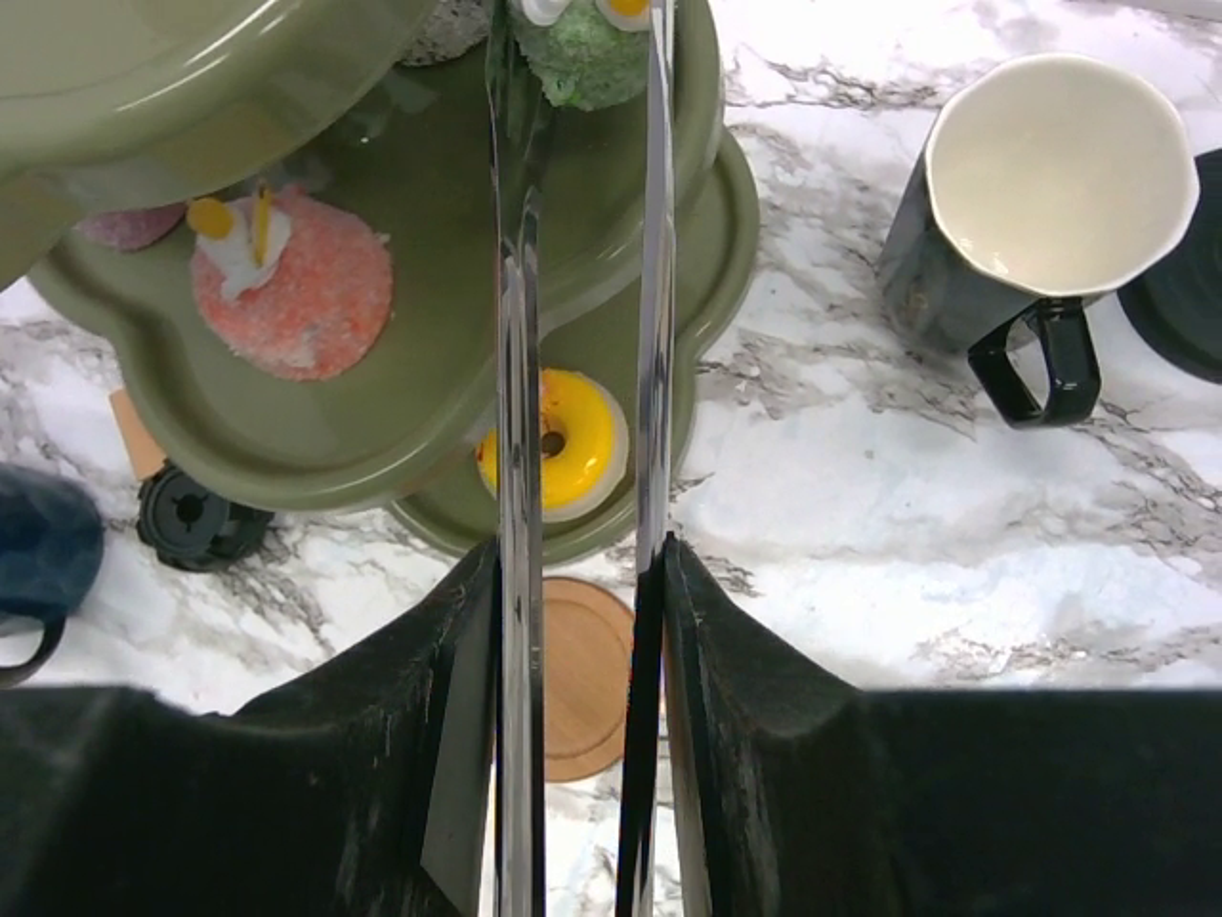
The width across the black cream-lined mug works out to 7.4 centimetres.
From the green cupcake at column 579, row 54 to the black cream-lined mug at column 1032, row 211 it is 15.5 centimetres.
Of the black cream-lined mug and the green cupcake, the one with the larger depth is the black cream-lined mug.
